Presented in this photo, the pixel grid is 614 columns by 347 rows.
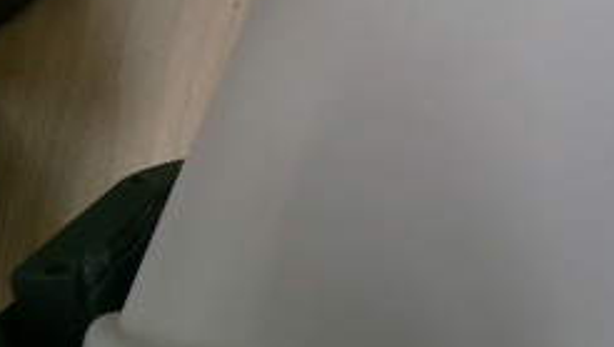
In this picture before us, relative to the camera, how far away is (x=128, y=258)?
0.260ft

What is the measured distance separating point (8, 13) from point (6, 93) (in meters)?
0.024

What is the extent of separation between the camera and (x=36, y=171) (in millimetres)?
173

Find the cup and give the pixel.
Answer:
(532, 168)

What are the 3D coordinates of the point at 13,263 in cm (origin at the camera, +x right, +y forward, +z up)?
(-8.4, 16.7, -2.6)

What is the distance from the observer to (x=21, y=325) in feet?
0.241

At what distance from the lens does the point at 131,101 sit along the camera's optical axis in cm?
17.7

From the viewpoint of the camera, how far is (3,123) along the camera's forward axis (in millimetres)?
175

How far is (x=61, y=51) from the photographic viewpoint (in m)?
0.180

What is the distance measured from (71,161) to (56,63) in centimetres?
3.2

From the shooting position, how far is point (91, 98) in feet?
0.581

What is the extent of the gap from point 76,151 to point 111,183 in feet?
0.048

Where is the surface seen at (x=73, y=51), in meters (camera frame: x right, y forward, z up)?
(-0.072, 0.180, 0.038)

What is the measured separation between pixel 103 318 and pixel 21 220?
0.110 meters

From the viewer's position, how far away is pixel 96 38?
0.593ft
